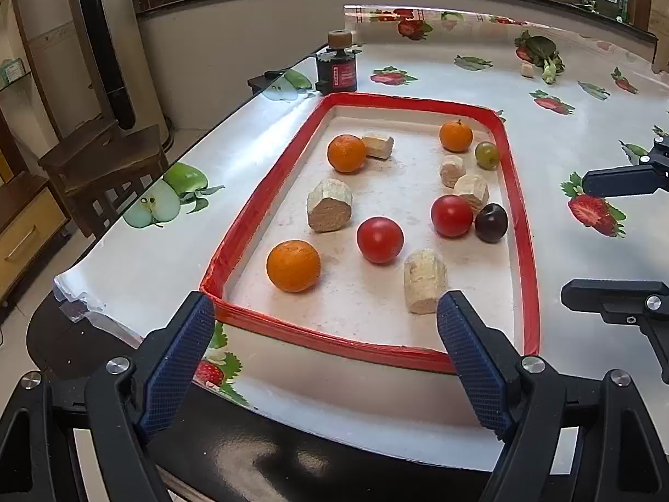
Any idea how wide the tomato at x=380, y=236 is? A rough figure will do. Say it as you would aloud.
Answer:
Thirty-two millimetres
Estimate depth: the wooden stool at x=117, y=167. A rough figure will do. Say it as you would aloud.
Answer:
Nine hundred fifty-five millimetres
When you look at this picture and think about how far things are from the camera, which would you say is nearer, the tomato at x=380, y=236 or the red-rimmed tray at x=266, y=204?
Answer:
The tomato
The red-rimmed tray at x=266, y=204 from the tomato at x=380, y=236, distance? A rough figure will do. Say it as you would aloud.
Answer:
One hundred one millimetres
